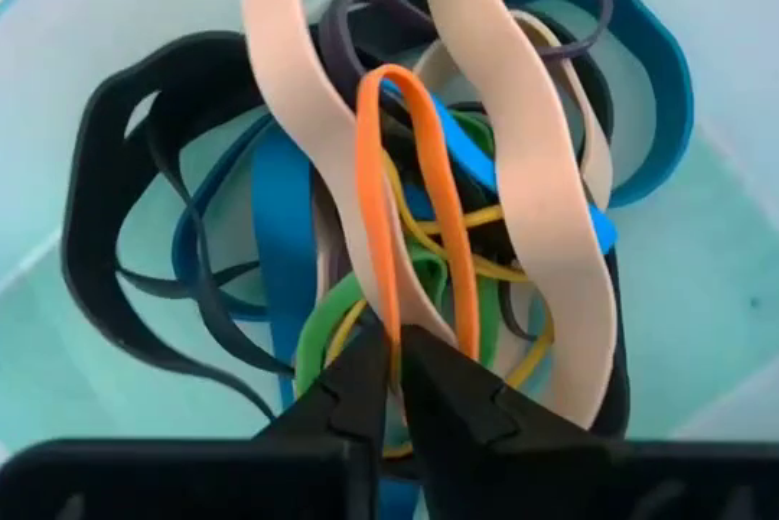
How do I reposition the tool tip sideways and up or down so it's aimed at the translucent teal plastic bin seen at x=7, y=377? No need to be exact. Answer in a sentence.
To point right at the translucent teal plastic bin seen at x=7, y=377, I need to shift 5 in to the left and 1 in down.

